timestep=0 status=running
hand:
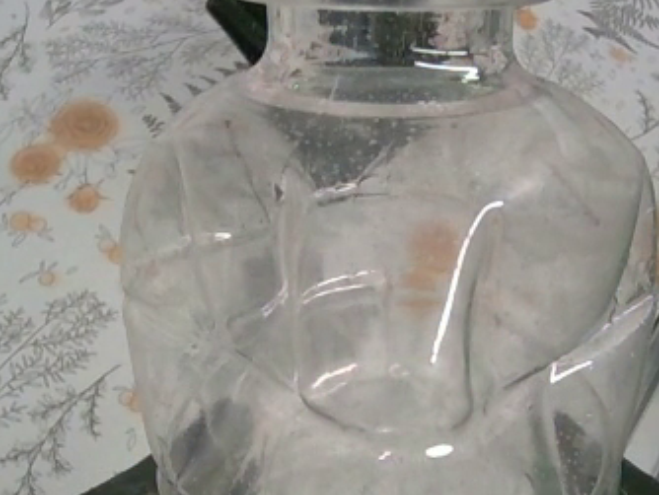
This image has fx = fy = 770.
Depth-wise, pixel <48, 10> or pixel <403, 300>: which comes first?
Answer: pixel <403, 300>
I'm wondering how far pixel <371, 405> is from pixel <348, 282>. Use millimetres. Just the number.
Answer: 13
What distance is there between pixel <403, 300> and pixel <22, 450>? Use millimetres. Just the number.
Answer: 373
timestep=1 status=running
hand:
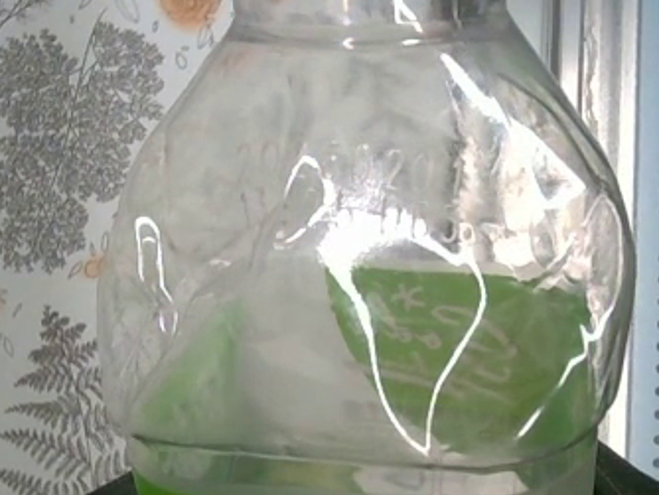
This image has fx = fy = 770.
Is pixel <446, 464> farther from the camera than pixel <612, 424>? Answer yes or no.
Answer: No
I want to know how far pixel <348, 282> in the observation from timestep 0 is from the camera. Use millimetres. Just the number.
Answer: 84
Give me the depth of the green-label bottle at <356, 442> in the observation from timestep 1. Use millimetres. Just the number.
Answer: 67
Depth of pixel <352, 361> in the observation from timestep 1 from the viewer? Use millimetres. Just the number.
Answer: 67
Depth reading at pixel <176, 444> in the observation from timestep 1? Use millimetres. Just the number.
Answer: 72
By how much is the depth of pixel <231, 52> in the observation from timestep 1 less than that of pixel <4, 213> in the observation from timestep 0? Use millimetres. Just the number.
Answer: 393
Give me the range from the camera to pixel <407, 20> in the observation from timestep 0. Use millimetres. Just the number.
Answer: 82
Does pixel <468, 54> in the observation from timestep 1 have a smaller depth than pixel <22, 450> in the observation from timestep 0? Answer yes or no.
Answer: Yes
